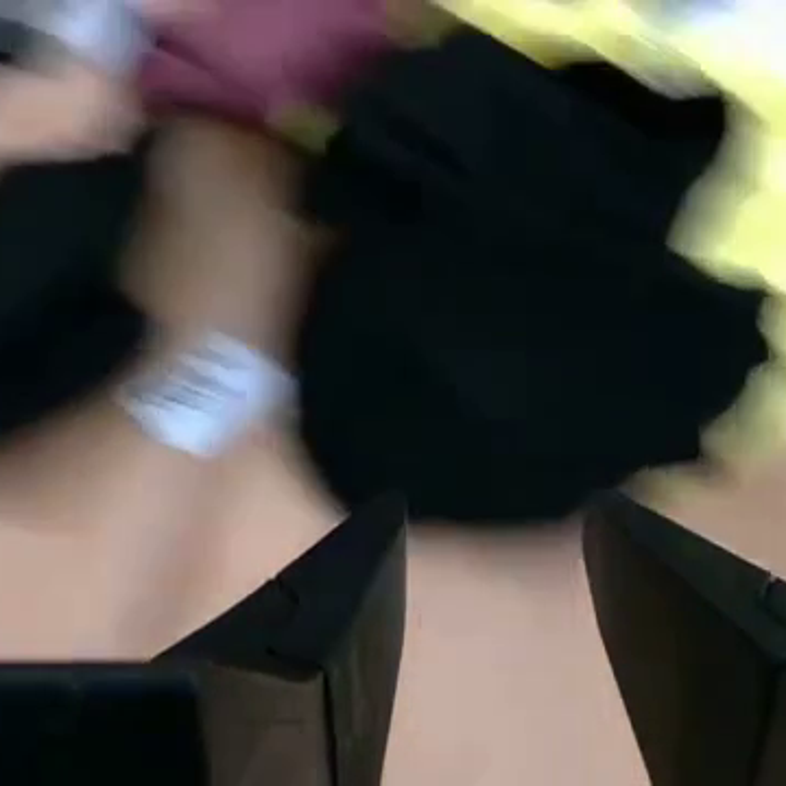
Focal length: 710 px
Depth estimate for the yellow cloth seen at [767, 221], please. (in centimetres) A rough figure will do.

29

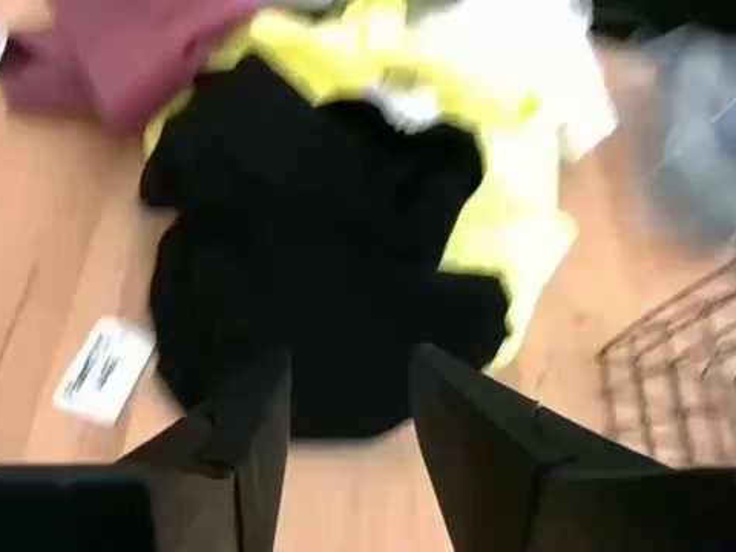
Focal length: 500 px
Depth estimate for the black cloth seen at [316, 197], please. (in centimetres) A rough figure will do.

22

